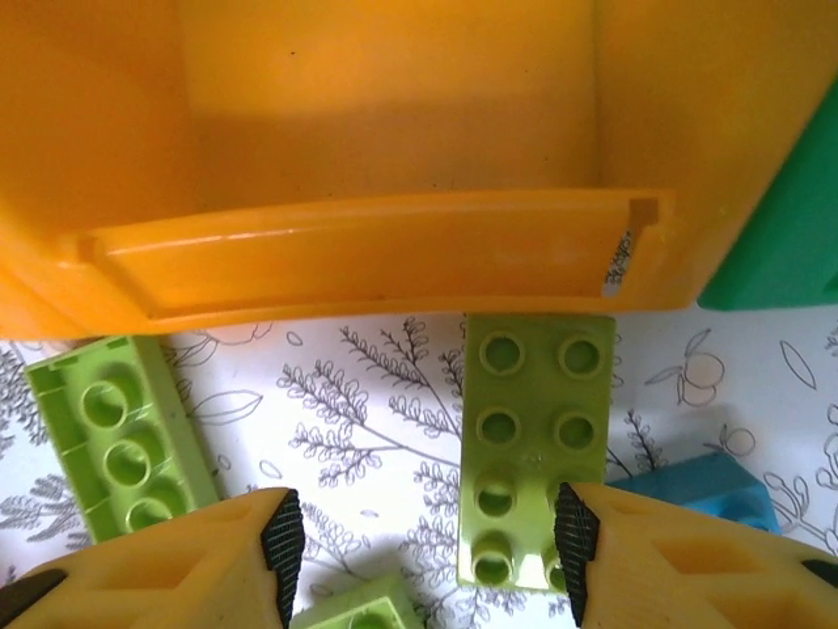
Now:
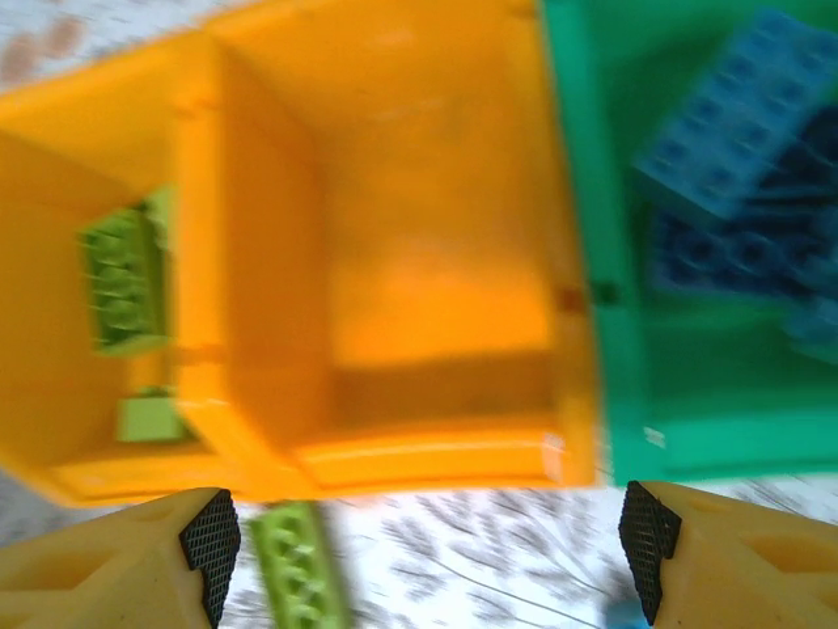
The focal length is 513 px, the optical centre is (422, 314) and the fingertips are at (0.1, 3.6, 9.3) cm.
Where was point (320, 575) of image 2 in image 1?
[166, 452]
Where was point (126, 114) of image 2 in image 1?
out of view
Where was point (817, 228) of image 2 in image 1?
out of view
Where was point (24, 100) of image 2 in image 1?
out of view
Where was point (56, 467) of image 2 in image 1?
out of view
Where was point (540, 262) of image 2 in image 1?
out of view
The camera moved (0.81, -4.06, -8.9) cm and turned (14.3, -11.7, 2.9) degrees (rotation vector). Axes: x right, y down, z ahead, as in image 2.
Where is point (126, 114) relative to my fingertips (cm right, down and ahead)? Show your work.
In image 1: out of view, so can't triangulate
Depth ≈ 22.2 cm
Right of the camera ≈ -13.0 cm
Down from the camera ≈ -8.7 cm
Offset = (right, down, depth) − fingertips = (-13.0, -8.7, 22.2) − (0.1, 3.6, 9.3) = (-13.1, -12.3, 12.9) cm
Would closing now pinch that exact spot? no
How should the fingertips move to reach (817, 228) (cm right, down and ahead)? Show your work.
In image 1: out of view, so can't triangulate
Depth ≈ 16.2 cm
Right of the camera ≈ 12.7 cm
Down from the camera ≈ -2.7 cm
Offset = (right, down, depth) − fingertips = (12.7, -2.7, 16.2) − (0.1, 3.6, 9.3) = (12.6, -6.3, 6.9) cm
Would closing now pinch that exact spot? no
